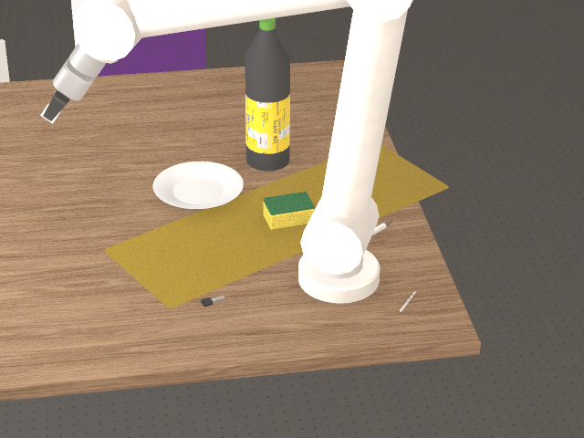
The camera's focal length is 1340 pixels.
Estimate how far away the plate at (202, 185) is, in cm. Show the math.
Actual size ≈ 17.4 cm
Edges: (153, 185), (243, 185)
Size in the image = 243 − 153 = 90 px
Distance from the camera = focal length × actual size / size in the image = 1340 × 17.4 / 90 = 259.1 cm
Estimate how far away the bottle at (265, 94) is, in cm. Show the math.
Actual size ≈ 8.5 cm
Edges: (245, 94), (289, 94)
Size in the image = 289 − 245 = 44 px
Distance from the camera = focal length × actual size / size in the image = 1340 × 8.5 / 44 = 258.9 cm
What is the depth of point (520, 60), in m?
4.670
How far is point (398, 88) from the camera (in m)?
4.494
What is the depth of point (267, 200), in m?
2.530
